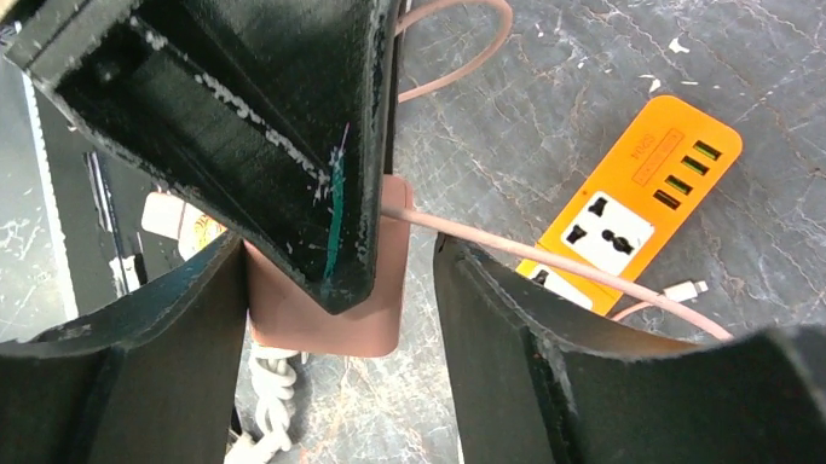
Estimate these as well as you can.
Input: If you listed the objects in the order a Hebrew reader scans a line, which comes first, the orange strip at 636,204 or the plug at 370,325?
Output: the orange strip
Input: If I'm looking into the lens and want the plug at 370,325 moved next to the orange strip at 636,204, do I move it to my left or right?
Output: left
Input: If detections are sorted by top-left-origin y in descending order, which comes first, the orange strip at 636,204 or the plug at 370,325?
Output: the plug
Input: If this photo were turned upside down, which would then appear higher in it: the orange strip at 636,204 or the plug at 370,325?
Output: the plug
